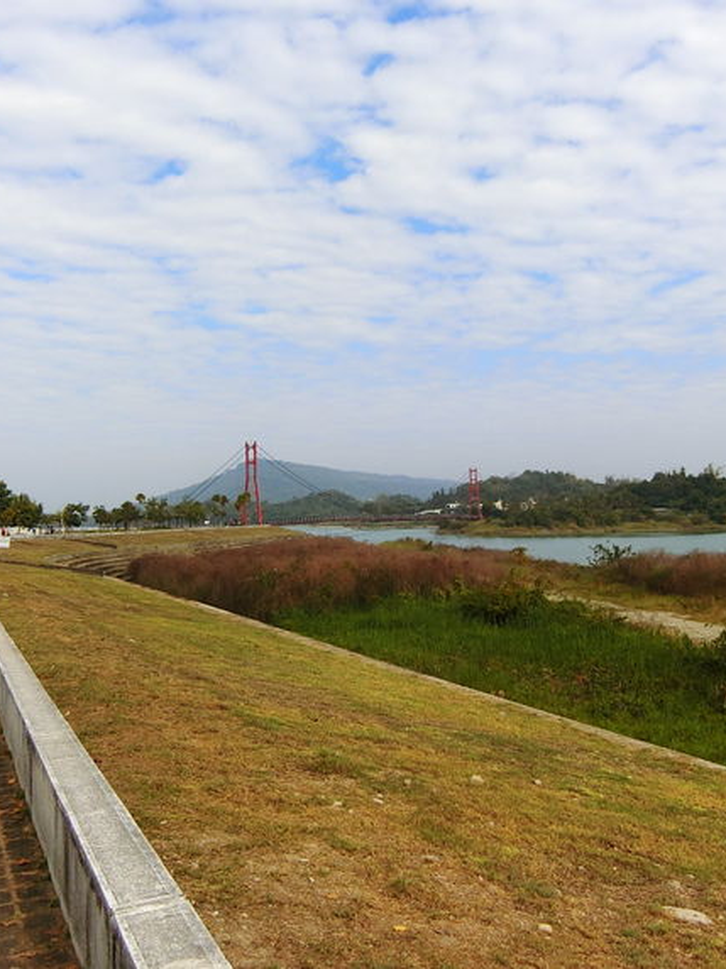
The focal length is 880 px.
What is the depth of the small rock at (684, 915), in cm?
475.0
